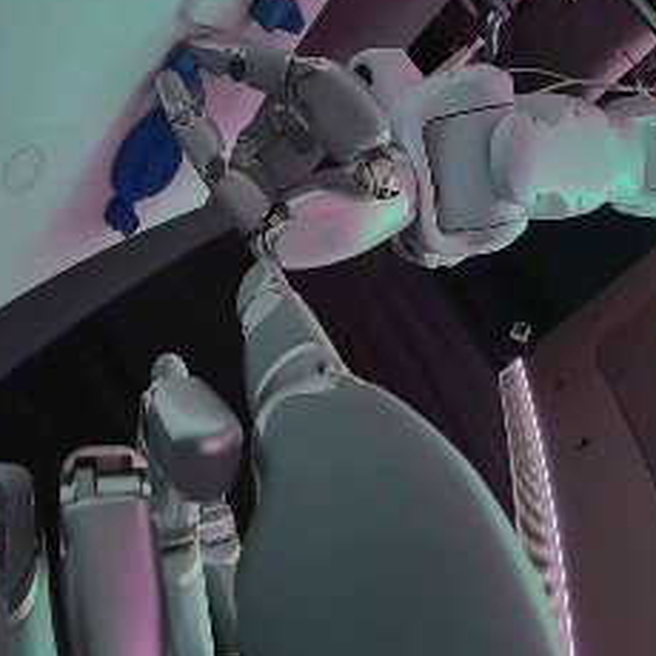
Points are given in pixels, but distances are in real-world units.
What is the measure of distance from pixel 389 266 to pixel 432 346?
41.9cm

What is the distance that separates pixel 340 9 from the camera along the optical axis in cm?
34.4

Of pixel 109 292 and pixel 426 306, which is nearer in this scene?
pixel 109 292

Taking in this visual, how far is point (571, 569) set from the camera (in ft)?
4.409

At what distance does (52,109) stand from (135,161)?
7.7 cm

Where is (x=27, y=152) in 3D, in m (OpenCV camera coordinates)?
(-0.139, -0.077, 0.146)

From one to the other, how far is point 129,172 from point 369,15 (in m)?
0.332

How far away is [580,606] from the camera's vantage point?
1.202 meters

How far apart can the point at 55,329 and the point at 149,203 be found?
124mm

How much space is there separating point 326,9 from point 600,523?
1.844m

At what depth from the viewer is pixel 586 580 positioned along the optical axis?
1261 mm

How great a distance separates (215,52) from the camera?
20.2cm

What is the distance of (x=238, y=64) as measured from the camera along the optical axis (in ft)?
0.673

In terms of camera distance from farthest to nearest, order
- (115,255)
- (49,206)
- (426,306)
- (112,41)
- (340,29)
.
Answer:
(426,306), (340,29), (115,255), (49,206), (112,41)

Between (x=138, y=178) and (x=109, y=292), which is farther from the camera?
(x=109, y=292)

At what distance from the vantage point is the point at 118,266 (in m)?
0.337

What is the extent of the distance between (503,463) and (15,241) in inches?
91.77

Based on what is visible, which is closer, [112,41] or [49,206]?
[112,41]

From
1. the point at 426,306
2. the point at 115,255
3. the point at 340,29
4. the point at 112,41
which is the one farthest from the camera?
the point at 426,306

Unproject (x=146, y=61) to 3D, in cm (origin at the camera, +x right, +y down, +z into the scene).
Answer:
(-9.4, -12.4, 18.6)

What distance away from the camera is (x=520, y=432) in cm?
218.3

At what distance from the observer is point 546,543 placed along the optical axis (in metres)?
1.530

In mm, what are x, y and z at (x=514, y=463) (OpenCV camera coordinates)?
(1096, 576, 2040)
